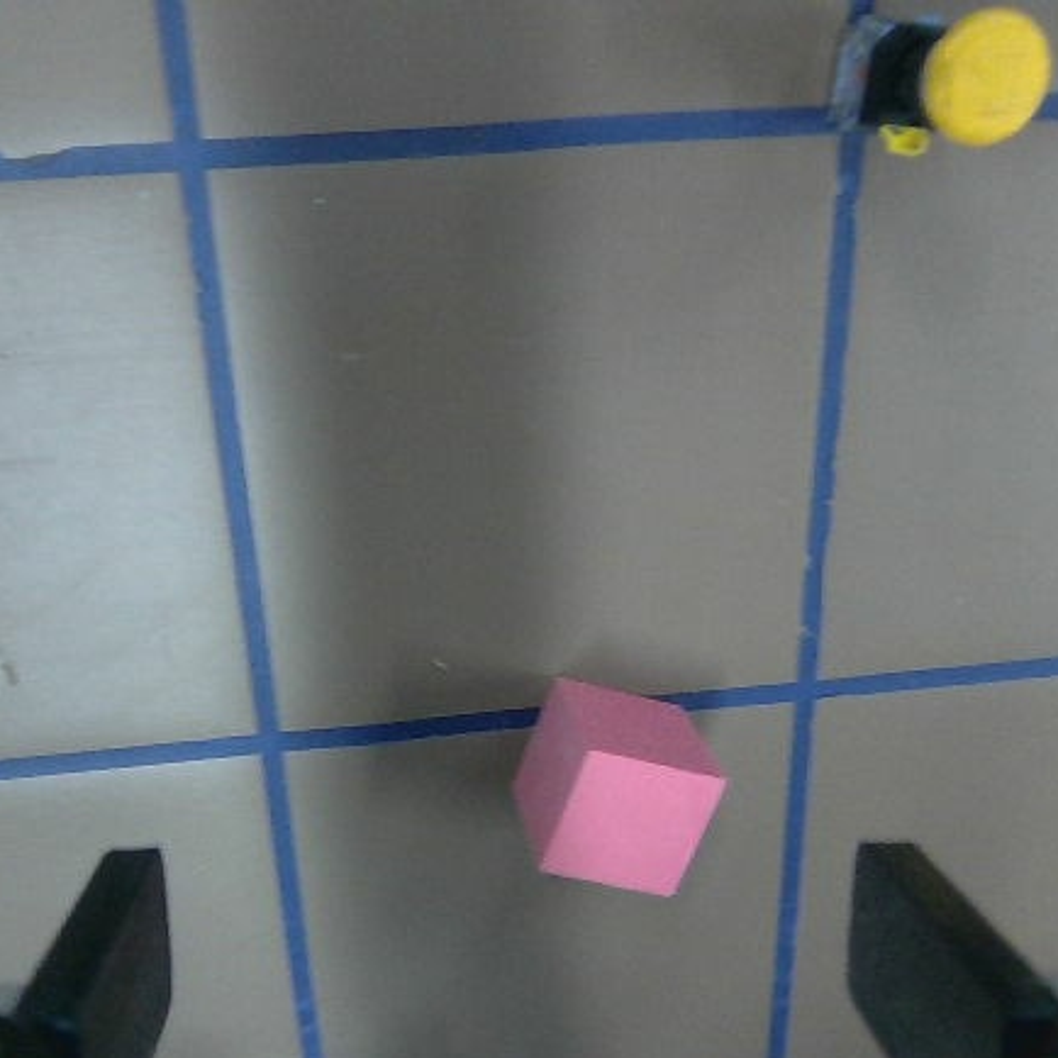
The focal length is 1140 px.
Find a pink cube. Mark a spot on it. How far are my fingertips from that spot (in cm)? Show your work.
Where the fingertips would meet: at (508, 858), depth ≈ 15.9 cm
Pink cube: at (620, 786), depth ≈ 44.3 cm
Ahead = object depth - fingertip depth = 44.3 - 15.9 = 28.4 cm
Right of the fingertips ≈ 6.4 cm
Down from the fingertips ≈ 4.1 cm
Total distance = √(ahead² + right² + down²) = √(28.4² + 6.4² + 4.1²) = 29.4 cm
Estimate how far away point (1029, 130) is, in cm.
42.0
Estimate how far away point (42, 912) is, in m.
0.513
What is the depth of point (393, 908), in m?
0.532
